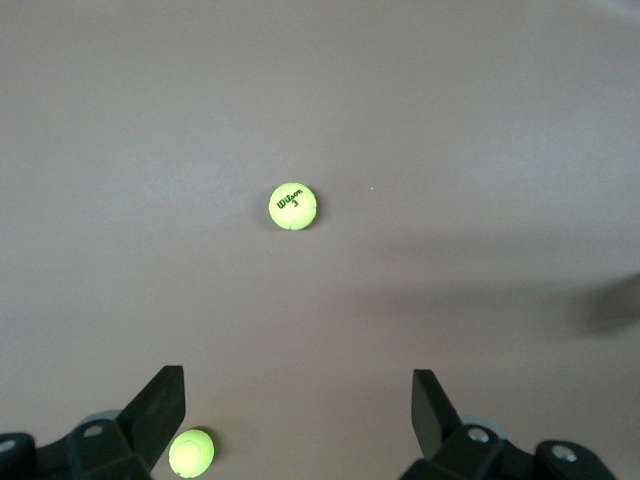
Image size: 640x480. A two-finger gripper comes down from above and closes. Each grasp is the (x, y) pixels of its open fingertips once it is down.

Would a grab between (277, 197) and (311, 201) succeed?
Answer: No

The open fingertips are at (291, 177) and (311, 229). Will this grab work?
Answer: Yes

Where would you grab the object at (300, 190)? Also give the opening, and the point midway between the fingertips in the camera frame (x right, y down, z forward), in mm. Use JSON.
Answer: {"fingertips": [[293, 177], [293, 236]], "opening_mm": 85, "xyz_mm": [-43, -54, 565]}

